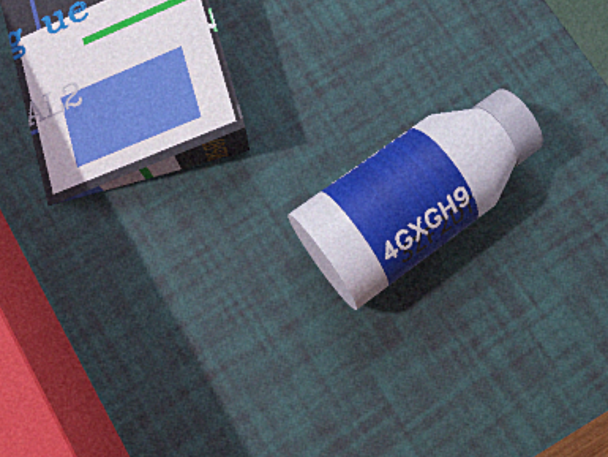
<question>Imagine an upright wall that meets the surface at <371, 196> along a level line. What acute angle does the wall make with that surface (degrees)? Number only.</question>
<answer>72</answer>
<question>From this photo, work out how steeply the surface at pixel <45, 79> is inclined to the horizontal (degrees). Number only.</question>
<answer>22</answer>
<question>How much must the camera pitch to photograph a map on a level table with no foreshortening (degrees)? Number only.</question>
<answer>10</answer>
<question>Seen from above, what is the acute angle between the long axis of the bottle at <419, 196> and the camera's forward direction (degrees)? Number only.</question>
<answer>50</answer>
